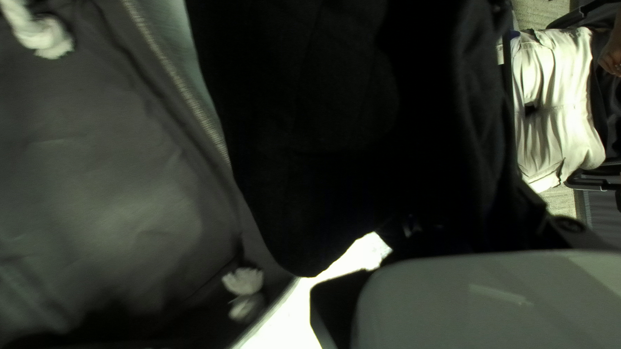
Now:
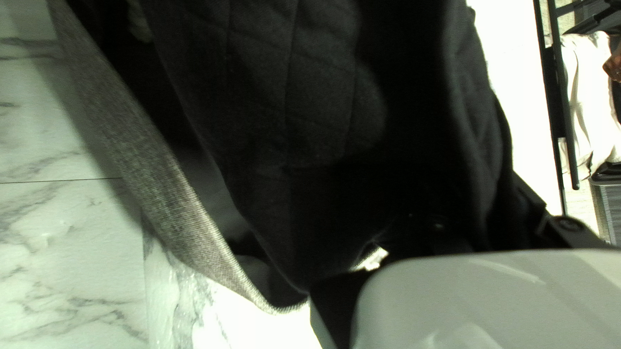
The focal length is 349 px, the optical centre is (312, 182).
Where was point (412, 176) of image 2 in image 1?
moved
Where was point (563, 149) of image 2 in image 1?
hidden
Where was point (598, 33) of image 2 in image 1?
[580, 29]
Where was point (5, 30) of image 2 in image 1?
out of view
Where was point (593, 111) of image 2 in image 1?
[568, 116]
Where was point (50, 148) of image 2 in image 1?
out of view
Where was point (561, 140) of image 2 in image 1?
hidden
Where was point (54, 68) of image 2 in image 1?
out of view
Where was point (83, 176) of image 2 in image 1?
out of view
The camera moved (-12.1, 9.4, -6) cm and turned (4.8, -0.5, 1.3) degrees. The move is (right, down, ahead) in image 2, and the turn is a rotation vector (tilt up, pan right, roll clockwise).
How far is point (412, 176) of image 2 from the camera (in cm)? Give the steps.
Same point in image 1: it moved, so can't triangulate
Depth by eye ≈ 14.1 cm
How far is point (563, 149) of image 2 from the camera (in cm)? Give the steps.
Same point in image 1: hidden, so can't triangulate
Depth by eye ≈ 59.1 cm
